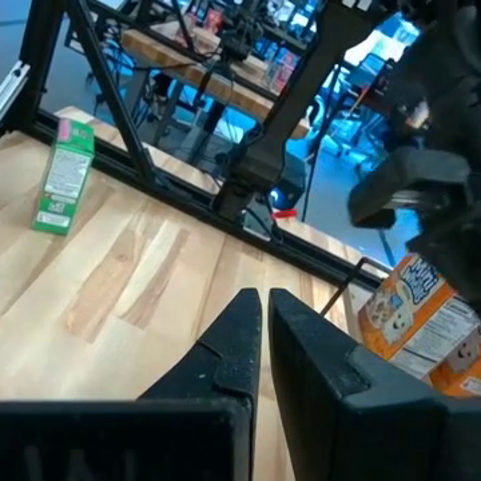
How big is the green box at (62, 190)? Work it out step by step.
True span ≈ 13.7 cm
Endpoints: (52, 232), (80, 122)
Span in pixels = √((80 − 52)² + (232 − 122)²) = 114 px
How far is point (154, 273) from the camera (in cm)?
56.5
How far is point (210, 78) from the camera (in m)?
1.63
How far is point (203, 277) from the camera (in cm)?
60.9
